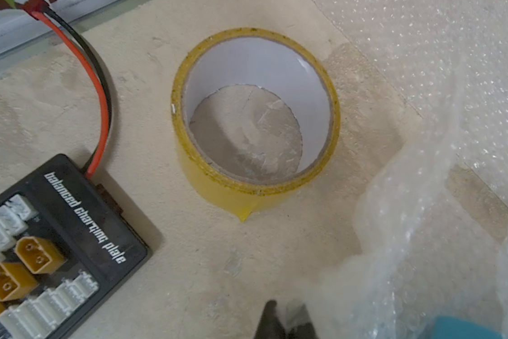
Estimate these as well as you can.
* **forward reach from fingertips to the black charging plate at (77,219):** 0.054 meters.
* **the black charging plate at (77,219) side-to-side offset from the gripper axis:** Left by 0.100 meters.
* **distance, fingertips to the yellow tape roll at (241,195):** 0.062 meters.
